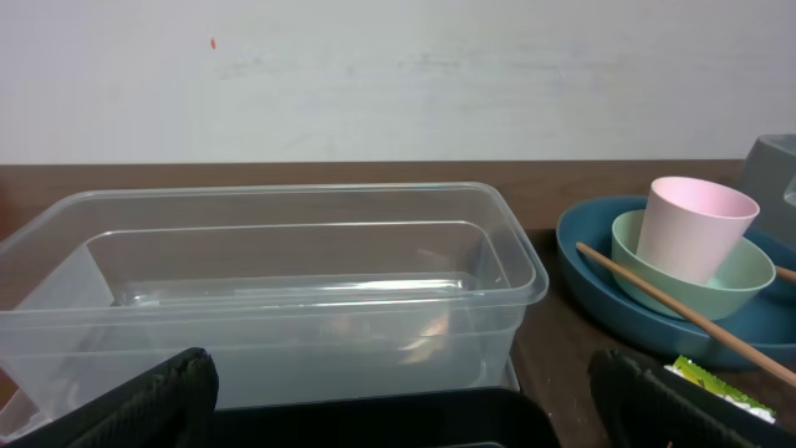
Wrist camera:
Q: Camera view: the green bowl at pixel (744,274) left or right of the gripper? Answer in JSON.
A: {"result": "right"}
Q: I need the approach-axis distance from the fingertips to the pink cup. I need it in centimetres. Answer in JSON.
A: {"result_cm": 21.3}
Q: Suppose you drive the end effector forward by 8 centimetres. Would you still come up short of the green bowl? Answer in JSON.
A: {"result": true}
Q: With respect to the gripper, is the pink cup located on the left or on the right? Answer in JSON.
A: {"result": "right"}
